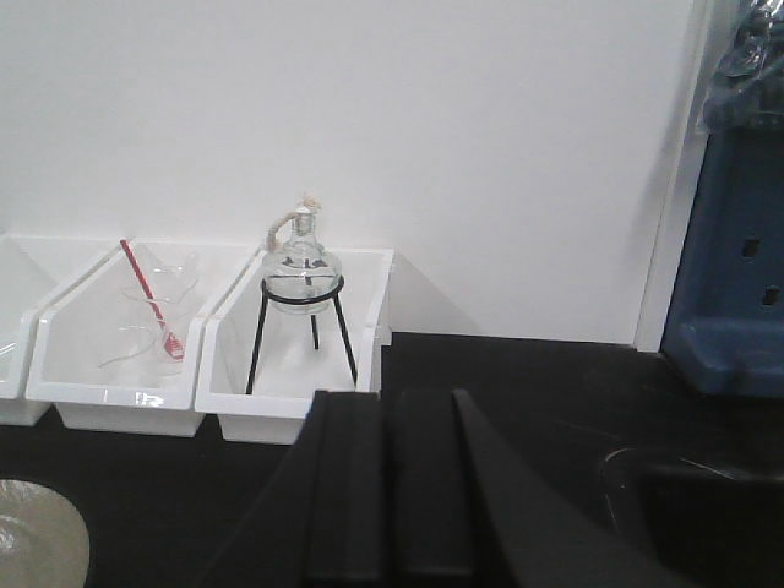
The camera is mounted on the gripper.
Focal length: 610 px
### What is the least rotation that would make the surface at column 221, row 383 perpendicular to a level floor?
6 degrees

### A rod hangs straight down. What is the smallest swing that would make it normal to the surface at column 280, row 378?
9 degrees

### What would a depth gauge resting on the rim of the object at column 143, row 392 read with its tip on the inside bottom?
10.9 cm

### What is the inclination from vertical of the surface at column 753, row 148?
1 degree

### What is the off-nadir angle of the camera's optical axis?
61 degrees

